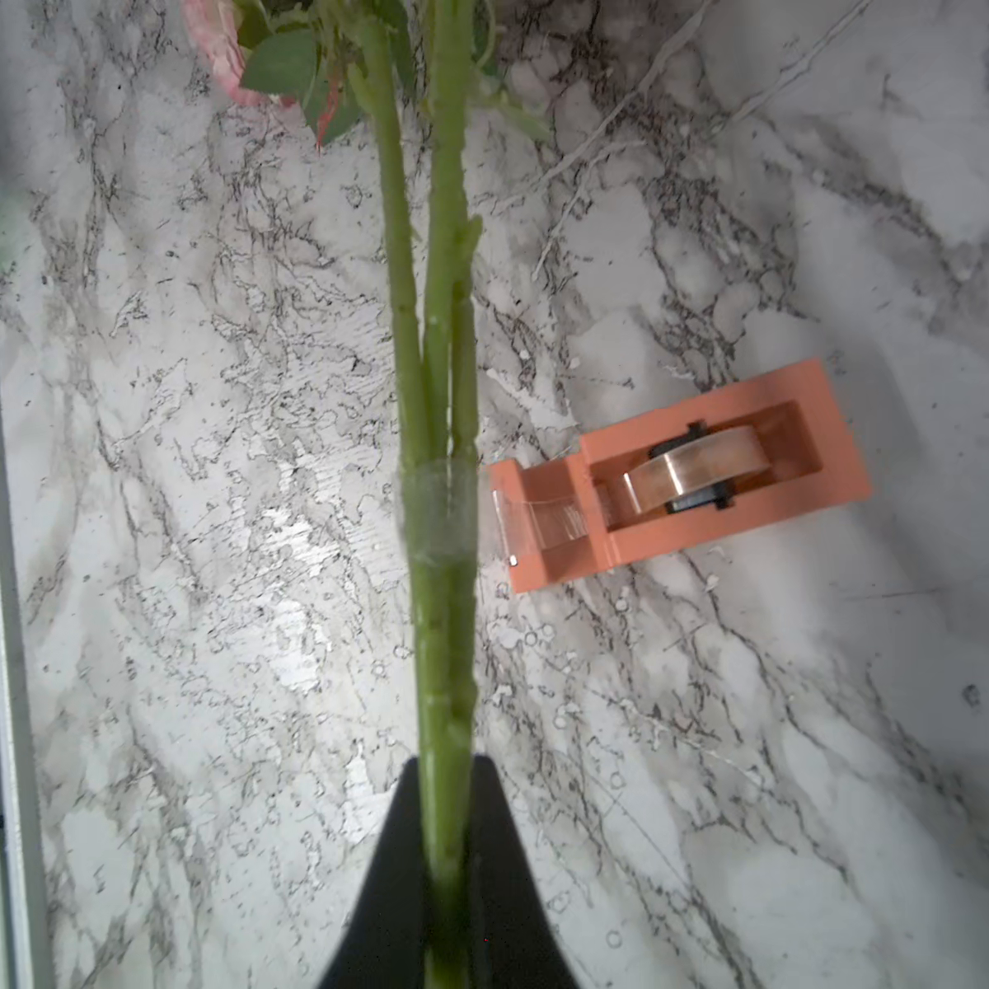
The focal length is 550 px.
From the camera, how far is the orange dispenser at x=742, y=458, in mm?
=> 175 millimeters.
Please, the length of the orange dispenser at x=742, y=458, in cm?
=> 11.3 centimeters.
